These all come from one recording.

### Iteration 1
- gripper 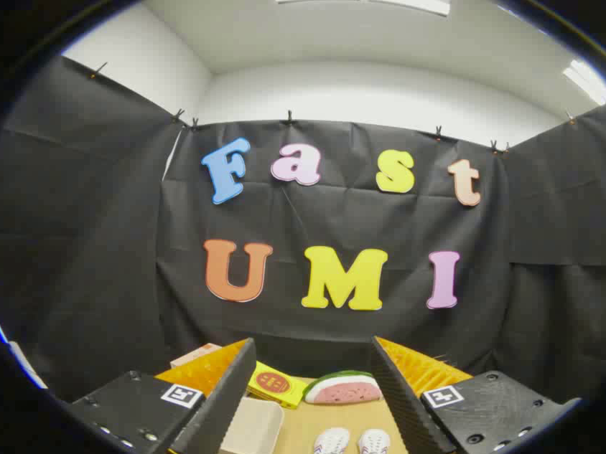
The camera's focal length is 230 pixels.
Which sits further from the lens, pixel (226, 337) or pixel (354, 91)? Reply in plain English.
Out of pixel (354, 91) and pixel (226, 337), the one further from the camera is pixel (354, 91).

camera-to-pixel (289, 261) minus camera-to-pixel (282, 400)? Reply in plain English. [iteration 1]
The depth of pixel (289, 261) exceeds that of pixel (282, 400) by 424 mm.


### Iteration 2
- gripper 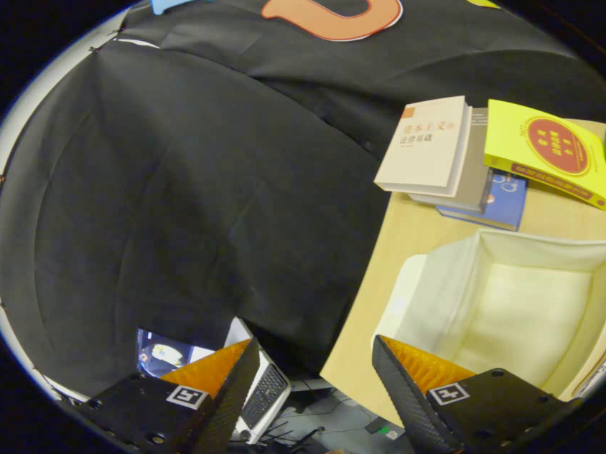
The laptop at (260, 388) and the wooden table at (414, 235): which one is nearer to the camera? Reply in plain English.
Looking at the laptop at (260, 388) and the wooden table at (414, 235), the camera sits closer to the wooden table.

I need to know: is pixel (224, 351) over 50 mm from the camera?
yep

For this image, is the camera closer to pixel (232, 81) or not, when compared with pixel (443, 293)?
nope


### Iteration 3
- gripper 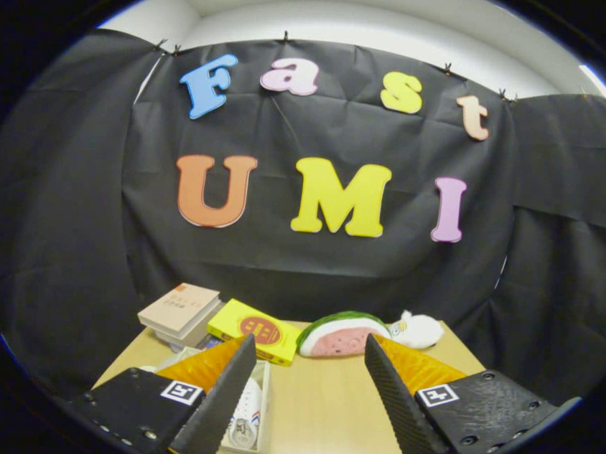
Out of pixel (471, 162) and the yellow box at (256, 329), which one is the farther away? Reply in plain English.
From the camera's viewpoint, the farther of pixel (471, 162) and the yellow box at (256, 329) is pixel (471, 162).

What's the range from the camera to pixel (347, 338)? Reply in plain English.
From the lens, pixel (347, 338) is about 591 mm away.

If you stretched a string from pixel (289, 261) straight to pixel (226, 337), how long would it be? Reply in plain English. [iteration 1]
Pixel (289, 261) and pixel (226, 337) are 518 mm apart.

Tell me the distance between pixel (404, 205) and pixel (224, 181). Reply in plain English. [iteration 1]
Taking depth into account, pixel (404, 205) and pixel (224, 181) are 830 mm apart.

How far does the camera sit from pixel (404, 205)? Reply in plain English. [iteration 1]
Judging by eye, pixel (404, 205) is 921 mm from the camera.

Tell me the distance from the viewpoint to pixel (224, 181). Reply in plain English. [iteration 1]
Along the camera's viewing axis, pixel (224, 181) is 1054 mm out.

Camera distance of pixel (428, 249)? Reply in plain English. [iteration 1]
The z-distance from the camera to pixel (428, 249) is 879 mm.

